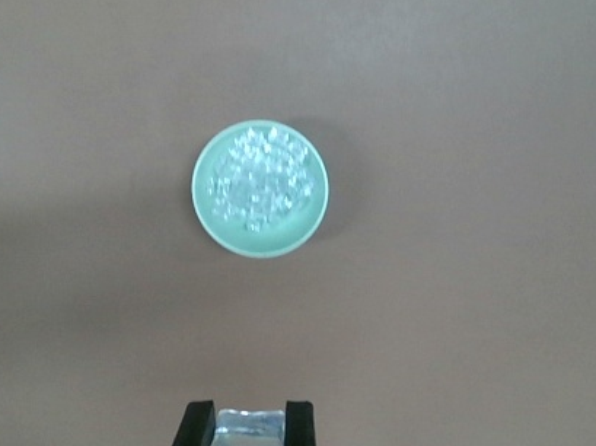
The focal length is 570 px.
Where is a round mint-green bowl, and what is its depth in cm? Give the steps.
Pixel: (287, 235)
Endpoints: (191, 188), (328, 188)
Size in pixels = 328 - 191 = 137 px
Physical size ≈ 13.5 cm
Distance = focal length × physical size / size in pixels = 570 × 13.5 / 137 = 56.2 cm
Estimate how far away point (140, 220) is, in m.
0.62
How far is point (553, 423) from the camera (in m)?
0.66
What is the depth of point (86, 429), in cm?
68.0
